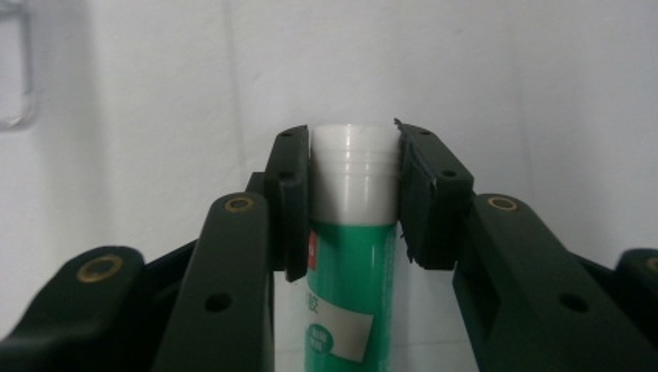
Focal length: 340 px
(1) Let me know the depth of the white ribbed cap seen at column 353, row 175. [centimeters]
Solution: 8.6 centimeters
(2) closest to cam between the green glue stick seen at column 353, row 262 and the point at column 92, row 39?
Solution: the green glue stick seen at column 353, row 262
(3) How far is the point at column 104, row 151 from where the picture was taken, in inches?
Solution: 4.8 inches
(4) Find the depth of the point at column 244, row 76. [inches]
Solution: 4.5 inches
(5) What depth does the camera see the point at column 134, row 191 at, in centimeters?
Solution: 12.0 centimeters
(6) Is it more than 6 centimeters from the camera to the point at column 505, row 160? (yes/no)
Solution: yes
